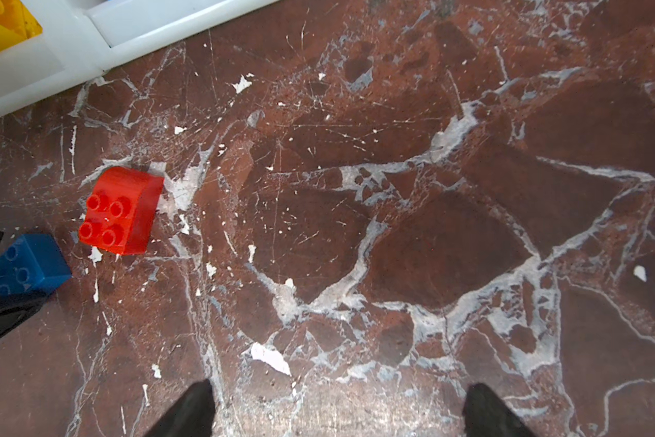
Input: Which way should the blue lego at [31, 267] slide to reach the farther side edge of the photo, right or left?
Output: Right.
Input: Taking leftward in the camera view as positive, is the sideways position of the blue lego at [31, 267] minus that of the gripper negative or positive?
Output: Positive.
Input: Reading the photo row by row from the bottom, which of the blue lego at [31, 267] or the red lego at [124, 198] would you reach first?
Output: The blue lego.
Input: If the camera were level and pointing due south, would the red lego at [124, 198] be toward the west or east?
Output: East.
